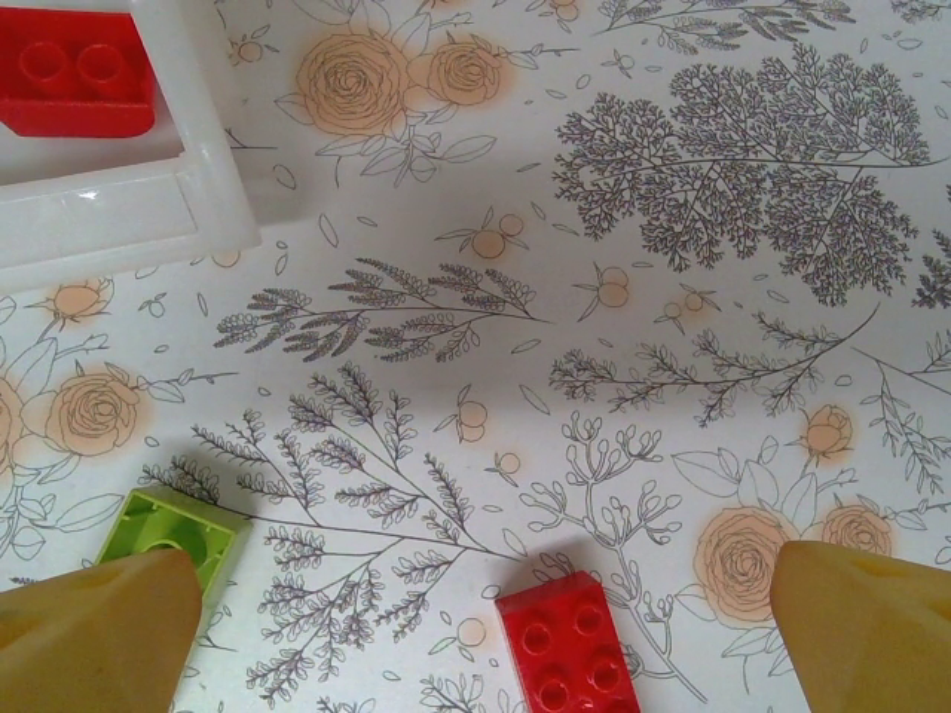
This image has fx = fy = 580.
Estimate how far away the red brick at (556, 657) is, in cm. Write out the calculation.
Real span ≈ 3.1 cm
Endpoints: (517, 670), (616, 639)
Span in pixels = √((616 − 517)² + (670 − 639)²) = 104 px
Distance from the camera = focal length × real span ÷ span in pixels = 580 × 3.1 ÷ 104 = 17.3 cm
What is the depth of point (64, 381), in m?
0.183
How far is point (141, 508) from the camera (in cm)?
16.6
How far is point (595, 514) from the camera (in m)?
0.195
